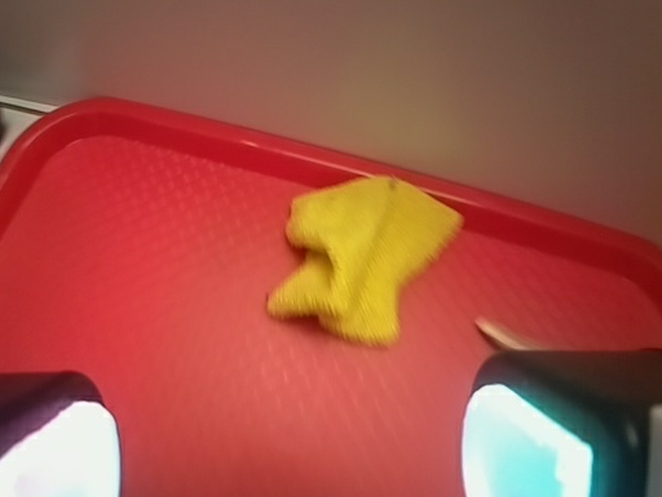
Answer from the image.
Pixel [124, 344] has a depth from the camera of 22.5 centimeters.
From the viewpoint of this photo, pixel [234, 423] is 22.2 centimeters away.
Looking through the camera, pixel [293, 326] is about 24.1 centimeters away.
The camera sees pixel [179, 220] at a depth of 25.2 centimeters.
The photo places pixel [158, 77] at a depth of 25.7 centimeters.
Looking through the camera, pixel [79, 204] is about 24.7 centimeters away.
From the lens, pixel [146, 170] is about 26.1 centimeters away.
